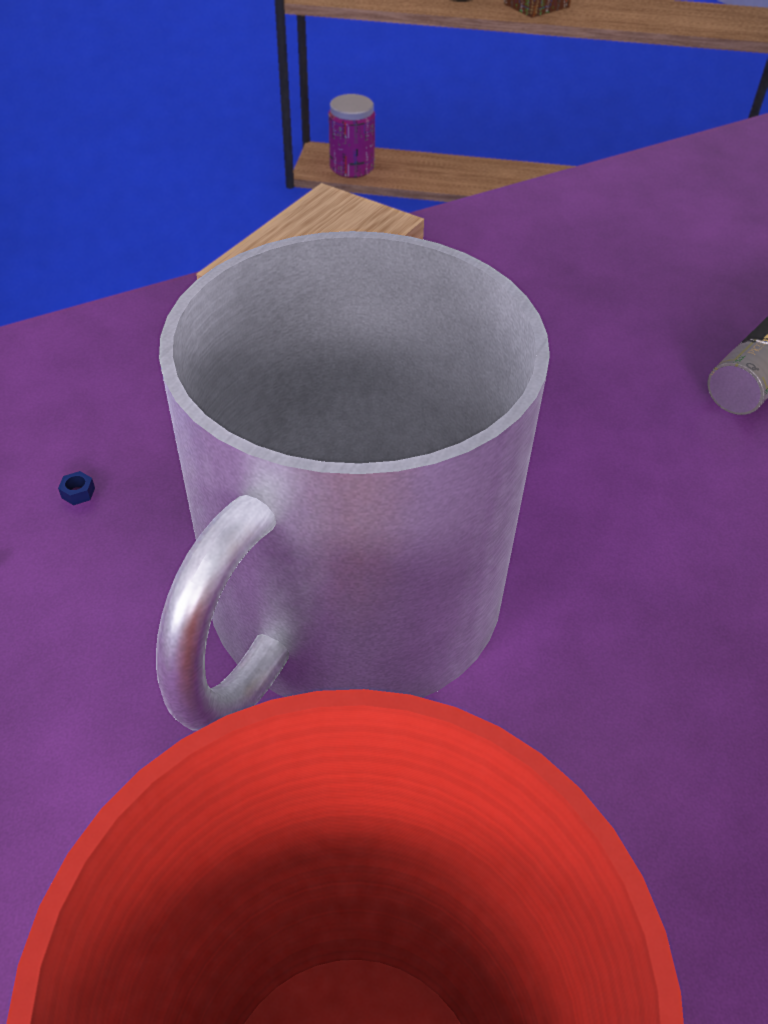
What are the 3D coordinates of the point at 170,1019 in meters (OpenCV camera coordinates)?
(-0.038, 0.090, 0.163)

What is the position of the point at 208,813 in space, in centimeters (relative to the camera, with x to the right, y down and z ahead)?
(-2.9, 5.0, 15.2)

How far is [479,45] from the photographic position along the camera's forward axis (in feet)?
7.475

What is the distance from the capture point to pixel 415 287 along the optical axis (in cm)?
24.6

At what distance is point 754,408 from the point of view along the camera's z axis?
327 millimetres

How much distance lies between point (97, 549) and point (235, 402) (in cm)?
7.0

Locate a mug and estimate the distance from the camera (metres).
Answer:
[338, 532], 0.195 metres

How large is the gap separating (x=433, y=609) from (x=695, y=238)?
27.4 centimetres

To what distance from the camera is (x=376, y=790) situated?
6.37 inches

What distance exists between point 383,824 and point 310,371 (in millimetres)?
142

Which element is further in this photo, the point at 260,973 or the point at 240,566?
the point at 240,566

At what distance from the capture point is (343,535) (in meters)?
0.195

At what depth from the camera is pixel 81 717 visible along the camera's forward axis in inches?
9.73

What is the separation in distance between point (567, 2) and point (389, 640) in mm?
1631

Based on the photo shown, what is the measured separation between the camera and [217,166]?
1.845 meters

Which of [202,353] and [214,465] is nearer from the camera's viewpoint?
[214,465]

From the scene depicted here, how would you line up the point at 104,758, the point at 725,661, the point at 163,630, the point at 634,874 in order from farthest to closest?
the point at 725,661 > the point at 104,758 > the point at 163,630 > the point at 634,874

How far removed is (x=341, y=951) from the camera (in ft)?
0.660
